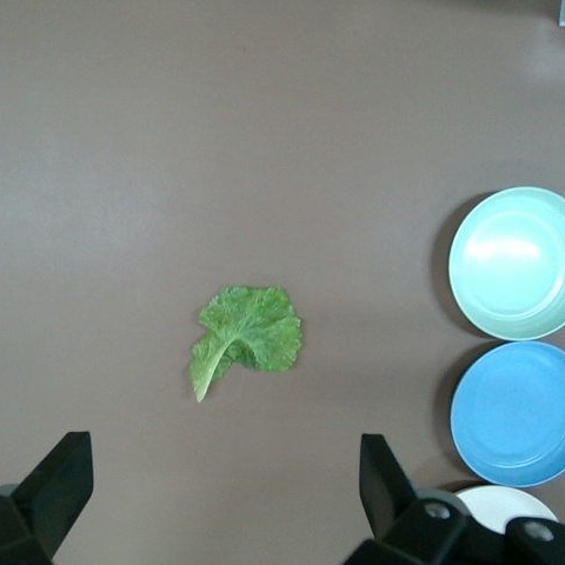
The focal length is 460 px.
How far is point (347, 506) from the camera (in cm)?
61.5
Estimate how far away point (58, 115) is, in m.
0.56
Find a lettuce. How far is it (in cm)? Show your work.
Location: (245, 336)
Edge pixels: (192, 352), (297, 314)
Span in the image = √((297 − 192)² + (352 − 314)²) = 112 px
Real span ≈ 14.4 cm
Distance = focal length × real span ÷ span in the image = 460 × 14.4 ÷ 112 = 59.1 cm
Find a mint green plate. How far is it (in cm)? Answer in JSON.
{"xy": [522, 263], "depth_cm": 60.3}
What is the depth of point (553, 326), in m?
0.59
